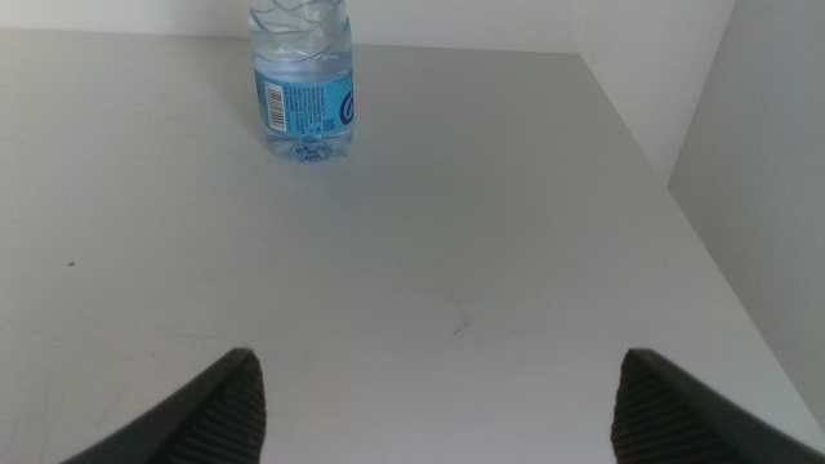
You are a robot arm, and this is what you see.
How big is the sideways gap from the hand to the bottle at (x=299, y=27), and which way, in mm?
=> 78 mm left
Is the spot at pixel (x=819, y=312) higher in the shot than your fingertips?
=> yes
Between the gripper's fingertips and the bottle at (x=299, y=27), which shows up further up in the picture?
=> the bottle at (x=299, y=27)
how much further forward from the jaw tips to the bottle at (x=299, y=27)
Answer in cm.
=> 28.6 cm
